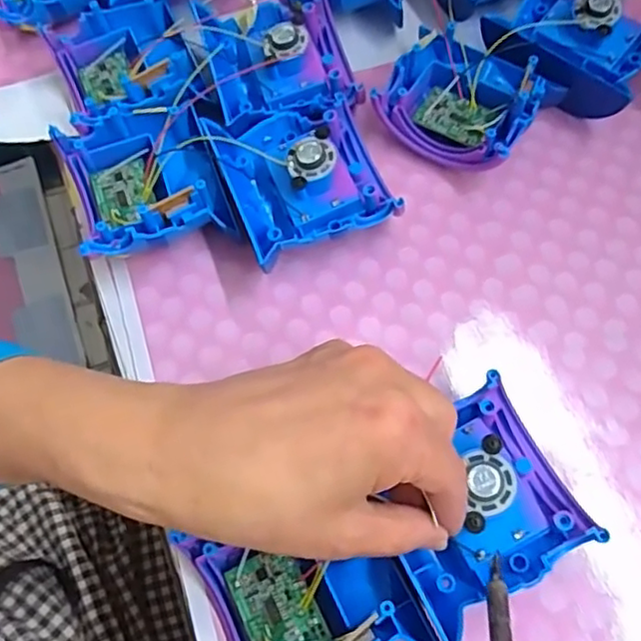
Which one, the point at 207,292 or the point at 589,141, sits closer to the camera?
the point at 207,292

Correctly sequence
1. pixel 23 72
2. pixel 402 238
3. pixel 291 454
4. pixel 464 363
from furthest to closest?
pixel 23 72
pixel 402 238
pixel 464 363
pixel 291 454

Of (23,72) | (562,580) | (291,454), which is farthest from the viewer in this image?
(23,72)

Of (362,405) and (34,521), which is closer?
(362,405)

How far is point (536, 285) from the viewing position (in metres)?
0.341

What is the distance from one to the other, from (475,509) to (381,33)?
0.309 m

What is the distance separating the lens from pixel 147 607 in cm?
42.3

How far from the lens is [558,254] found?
349mm

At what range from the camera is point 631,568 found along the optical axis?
10.97 inches

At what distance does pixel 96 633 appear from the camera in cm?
40.5

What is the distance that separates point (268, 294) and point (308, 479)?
154 millimetres

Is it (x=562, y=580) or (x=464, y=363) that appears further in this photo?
(x=464, y=363)

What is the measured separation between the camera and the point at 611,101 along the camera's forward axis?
358mm

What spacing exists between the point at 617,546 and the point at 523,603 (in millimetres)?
50

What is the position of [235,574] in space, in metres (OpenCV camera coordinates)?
(-0.036, 0.107, 0.269)

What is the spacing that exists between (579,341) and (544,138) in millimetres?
132

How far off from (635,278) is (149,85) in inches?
11.14

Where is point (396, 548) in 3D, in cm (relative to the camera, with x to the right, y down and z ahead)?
(2.8, 8.4, 23.5)

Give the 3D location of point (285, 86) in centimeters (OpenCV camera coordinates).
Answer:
(-2.0, -13.3, 36.4)

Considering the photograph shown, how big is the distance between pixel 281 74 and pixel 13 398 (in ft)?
0.764

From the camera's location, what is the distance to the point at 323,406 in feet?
0.678

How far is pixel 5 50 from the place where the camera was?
41.4 centimetres

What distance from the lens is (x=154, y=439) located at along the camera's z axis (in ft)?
0.683
